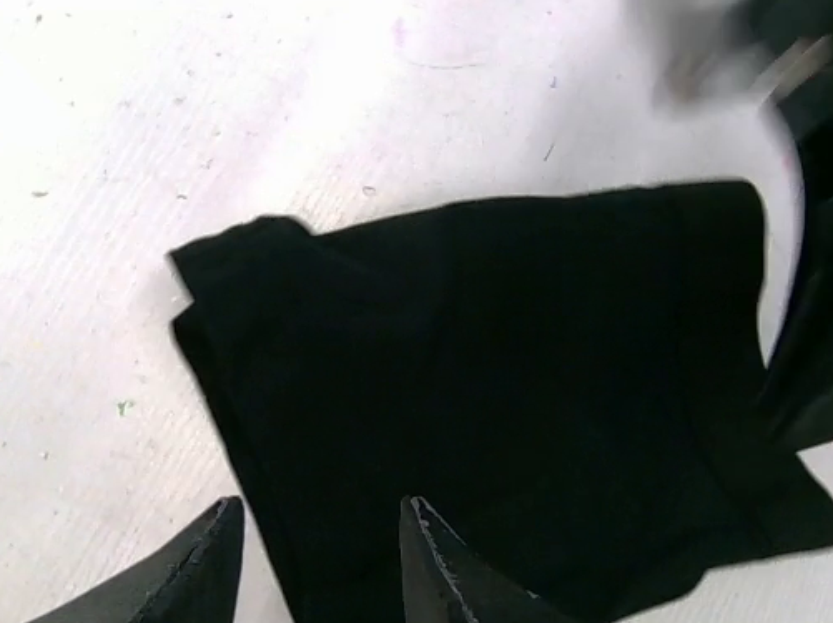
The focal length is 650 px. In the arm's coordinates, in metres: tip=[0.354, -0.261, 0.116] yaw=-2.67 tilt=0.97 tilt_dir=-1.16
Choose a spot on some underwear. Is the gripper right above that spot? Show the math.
Underwear: pixel (516, 379)
Where the gripper would land: (309, 498)
Offset right in the picture ≈ 0.081 m
Offset up in the picture ≈ 0.046 m
Picture right, in the arm's axes = (cos(yaw), sin(yaw)) = (cos(-2.67), sin(-2.67)) = (-0.891, -0.454)
Picture up, in the arm's axes = (-sin(yaw), cos(yaw)) = (0.454, -0.891)
Move = offset right * picture right + offset up * picture up = 0.081 * (-0.891, -0.454) + 0.046 * (0.454, -0.891) = (-0.051, -0.078) m
Target = tip + move = (0.354, -0.261) + (-0.051, -0.078) = (0.303, -0.339) m
Length of the move = sqrt((-0.051)^2 + (-0.078)^2) = 0.093 m
Lined up (within 0.02 m)? 0.093 >= 0.02, so no
